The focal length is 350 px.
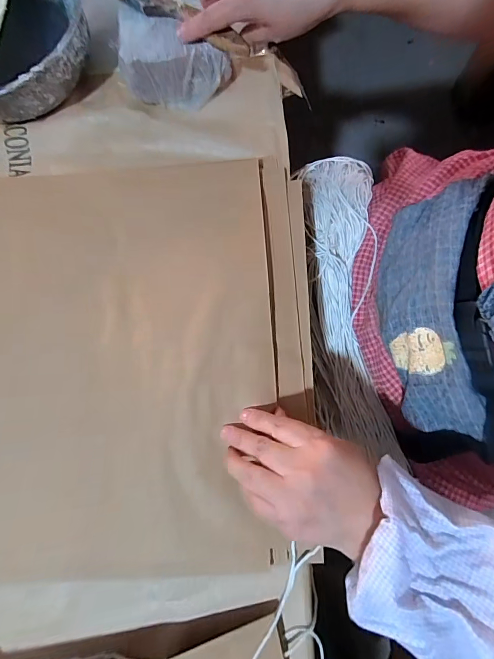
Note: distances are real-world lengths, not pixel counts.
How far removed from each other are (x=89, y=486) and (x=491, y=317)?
0.35 meters

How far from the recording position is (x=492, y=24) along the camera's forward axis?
0.28 metres

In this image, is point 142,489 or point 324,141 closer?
point 142,489

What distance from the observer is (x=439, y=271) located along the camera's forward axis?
28.8 cm

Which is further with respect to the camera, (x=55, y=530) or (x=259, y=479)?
(x=55, y=530)

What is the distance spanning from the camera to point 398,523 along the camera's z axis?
244mm

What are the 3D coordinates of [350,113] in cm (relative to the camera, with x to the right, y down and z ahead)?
(33.7, -70.8, 102.9)

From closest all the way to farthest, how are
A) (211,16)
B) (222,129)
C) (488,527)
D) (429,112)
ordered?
(488,527), (211,16), (222,129), (429,112)

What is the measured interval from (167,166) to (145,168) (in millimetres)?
23

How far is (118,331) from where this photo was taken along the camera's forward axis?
12.96 inches

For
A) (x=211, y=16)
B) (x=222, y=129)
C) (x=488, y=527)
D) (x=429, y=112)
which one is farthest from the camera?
(x=429, y=112)

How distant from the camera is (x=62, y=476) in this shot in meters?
0.32

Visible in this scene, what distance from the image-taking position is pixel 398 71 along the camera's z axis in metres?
0.93

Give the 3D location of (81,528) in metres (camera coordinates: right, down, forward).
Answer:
(-0.133, 0.156, 0.316)

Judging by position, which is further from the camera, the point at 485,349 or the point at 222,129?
the point at 222,129

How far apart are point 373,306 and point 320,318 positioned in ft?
0.27

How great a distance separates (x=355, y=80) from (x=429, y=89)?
9.69 inches

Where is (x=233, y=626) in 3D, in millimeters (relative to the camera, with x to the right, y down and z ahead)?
(-9, 235, 322)

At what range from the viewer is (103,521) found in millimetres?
316

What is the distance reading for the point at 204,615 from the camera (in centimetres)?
33.5

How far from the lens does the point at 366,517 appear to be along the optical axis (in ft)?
0.89

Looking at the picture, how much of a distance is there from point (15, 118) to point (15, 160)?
0.150 feet

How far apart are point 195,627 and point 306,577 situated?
0.10 metres
